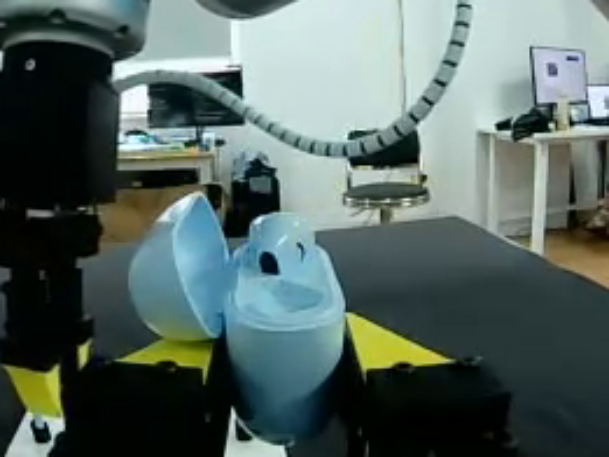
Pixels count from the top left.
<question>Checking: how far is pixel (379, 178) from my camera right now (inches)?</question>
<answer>91.1 in, roughly.</answer>
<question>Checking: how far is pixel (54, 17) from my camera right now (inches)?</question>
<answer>7.4 in, roughly.</answer>
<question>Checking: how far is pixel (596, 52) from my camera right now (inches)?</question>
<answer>112.2 in, roughly.</answer>
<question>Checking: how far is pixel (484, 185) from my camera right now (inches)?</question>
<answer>114.3 in, roughly.</answer>
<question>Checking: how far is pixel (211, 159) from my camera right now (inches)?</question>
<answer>91.2 in, roughly.</answer>
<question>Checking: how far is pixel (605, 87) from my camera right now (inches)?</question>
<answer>98.7 in, roughly.</answer>
